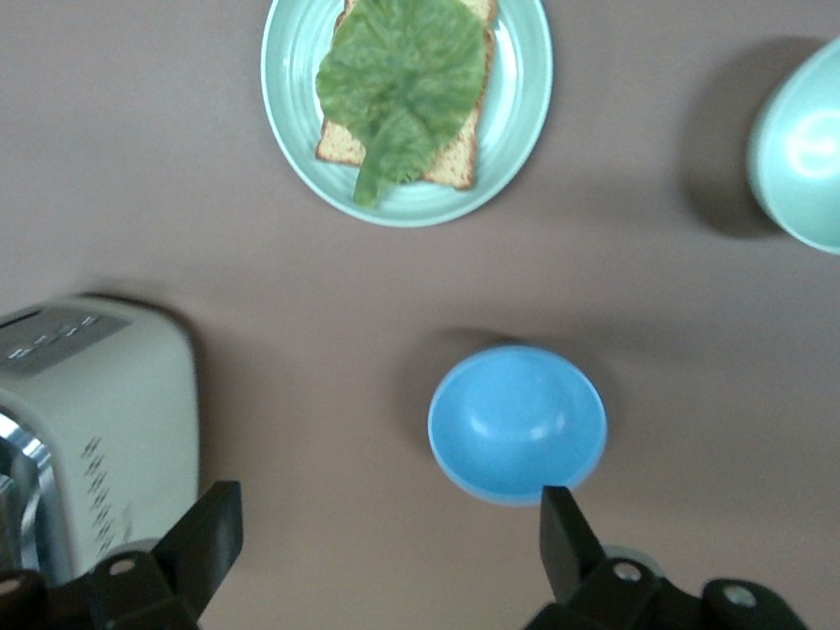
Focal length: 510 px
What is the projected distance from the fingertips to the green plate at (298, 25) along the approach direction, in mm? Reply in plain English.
The axial distance from the jaws to the green plate is 212 mm.

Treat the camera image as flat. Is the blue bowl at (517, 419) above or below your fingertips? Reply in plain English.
The blue bowl at (517, 419) appears above the fingertips in the camera image.

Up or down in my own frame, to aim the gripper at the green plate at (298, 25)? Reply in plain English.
In gripper coordinates, pointing straight at the green plate at (298, 25) requires the gripper to move up.

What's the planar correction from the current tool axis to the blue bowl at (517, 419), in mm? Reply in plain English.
To center the blue bowl at (517, 419) on the tool axis, the gripper moves 91 mm right and 47 mm down.

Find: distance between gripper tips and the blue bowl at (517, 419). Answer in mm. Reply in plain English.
The gap from the gripper tips to the blue bowl at (517, 419) is around 291 mm.

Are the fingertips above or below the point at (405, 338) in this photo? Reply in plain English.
The fingertips appear below the point at (405, 338) in the photo.

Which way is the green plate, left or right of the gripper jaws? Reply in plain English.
Relative to the end effector, the green plate falls on the left.

